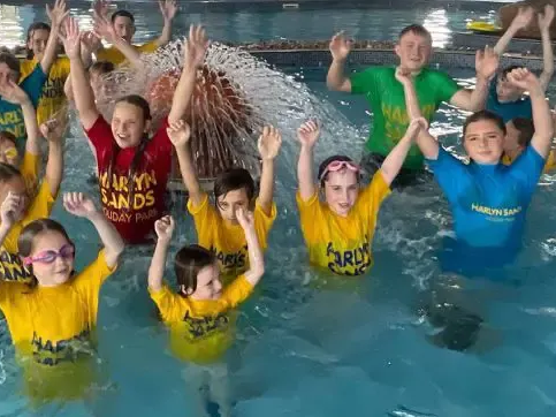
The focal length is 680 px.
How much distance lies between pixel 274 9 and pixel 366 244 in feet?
54.5

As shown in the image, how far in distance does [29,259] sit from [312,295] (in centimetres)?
171

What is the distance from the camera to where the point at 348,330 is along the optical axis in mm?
3713

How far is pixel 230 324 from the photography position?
11.0 ft

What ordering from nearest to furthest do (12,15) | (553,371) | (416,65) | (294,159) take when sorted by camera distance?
1. (553,371)
2. (416,65)
3. (294,159)
4. (12,15)

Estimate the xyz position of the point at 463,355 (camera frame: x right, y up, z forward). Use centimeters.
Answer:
(92, -73, 359)

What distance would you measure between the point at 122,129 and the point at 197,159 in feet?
2.33

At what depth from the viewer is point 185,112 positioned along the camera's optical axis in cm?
388

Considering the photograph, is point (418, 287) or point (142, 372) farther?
point (418, 287)

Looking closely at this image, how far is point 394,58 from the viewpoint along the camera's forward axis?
35.0 feet

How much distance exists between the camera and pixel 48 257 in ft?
8.75

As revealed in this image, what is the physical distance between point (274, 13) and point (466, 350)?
16133 mm

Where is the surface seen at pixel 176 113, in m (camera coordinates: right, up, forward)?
(-0.50, 0.47, 3.28)

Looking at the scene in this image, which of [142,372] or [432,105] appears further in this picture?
[432,105]

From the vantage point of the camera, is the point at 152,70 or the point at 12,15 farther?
the point at 12,15

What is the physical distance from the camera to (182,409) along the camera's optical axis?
3.13 metres

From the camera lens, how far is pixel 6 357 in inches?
130

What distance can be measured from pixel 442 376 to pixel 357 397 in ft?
1.51

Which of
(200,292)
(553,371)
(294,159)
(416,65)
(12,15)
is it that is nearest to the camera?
(200,292)

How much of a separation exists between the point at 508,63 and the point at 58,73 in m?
6.86

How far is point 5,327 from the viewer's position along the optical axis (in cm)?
352

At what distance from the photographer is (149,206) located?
3666mm

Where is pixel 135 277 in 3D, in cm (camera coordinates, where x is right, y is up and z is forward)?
(-82, -39, 387)
